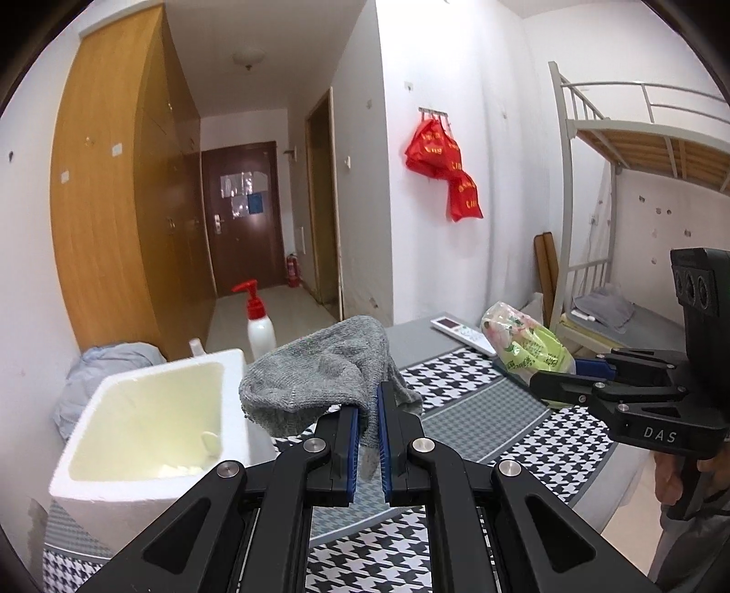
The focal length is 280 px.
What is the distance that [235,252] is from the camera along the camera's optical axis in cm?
342.1

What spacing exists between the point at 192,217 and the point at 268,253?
1366mm

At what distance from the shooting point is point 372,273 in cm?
171.0

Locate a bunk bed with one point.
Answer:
(639,160)

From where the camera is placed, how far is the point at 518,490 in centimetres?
5.5

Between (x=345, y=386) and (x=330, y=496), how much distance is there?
0.048m

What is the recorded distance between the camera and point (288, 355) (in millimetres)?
123

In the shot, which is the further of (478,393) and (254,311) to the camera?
(478,393)

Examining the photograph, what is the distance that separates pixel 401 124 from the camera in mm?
1199

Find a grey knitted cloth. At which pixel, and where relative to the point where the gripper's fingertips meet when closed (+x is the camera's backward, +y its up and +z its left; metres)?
(320,381), offset (0.019, 0.009, 0.019)

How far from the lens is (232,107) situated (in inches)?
99.27

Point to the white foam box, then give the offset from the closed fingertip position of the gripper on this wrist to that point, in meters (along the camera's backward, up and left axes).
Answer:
(151, 456), offset (-0.093, -0.127, 0.251)

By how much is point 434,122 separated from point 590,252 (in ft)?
5.169

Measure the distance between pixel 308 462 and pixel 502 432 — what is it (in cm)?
35.1

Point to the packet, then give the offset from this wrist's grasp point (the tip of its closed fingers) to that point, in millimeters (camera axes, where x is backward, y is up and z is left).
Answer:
(525, 349), offset (-32, 14, -104)

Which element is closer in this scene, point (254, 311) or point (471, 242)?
point (254, 311)

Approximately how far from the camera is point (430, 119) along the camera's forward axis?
121.1 centimetres

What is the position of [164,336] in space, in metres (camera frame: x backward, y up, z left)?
(-1.198, -0.102, 1.071)

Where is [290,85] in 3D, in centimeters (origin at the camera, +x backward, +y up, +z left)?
(-227.6, 260.9, 86.0)

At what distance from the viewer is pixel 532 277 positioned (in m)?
2.059

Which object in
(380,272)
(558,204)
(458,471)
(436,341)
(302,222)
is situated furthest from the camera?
(302,222)
